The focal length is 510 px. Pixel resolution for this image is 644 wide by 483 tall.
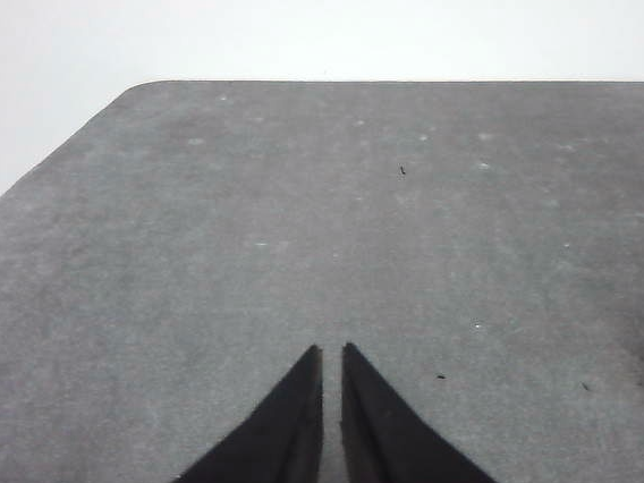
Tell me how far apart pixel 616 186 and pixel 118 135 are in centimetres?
48.7

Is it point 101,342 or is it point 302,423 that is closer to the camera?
point 302,423

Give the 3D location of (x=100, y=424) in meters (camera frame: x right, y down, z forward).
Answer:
(-0.105, 0.087, 0.250)

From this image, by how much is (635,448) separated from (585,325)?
0.081 meters

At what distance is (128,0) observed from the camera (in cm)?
65.3

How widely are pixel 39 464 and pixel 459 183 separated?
0.362 metres

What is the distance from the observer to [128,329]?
30.3 centimetres

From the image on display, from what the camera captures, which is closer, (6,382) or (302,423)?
(302,423)

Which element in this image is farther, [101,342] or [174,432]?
[101,342]

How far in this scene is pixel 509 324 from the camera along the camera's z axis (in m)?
0.301

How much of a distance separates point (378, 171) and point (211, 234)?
17.0 centimetres

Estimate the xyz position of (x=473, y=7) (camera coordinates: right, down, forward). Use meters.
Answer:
(0.191, -0.296, 0.646)

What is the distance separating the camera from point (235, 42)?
67.9 centimetres

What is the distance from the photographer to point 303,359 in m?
0.114

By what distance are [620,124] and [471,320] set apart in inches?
15.34

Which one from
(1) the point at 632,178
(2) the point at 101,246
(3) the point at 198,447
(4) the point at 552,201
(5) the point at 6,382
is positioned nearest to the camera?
(3) the point at 198,447

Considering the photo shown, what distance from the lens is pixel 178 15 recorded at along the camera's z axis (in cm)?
66.1

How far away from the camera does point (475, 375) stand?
26.9 centimetres

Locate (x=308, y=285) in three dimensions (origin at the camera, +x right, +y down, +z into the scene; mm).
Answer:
(-8, 28, 335)

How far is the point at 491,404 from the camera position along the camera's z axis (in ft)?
0.833

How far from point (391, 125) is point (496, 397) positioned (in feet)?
1.226

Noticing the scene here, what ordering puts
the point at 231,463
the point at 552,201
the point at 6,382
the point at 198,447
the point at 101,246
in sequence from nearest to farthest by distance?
the point at 231,463
the point at 198,447
the point at 6,382
the point at 101,246
the point at 552,201

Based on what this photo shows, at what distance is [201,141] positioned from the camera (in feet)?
1.763
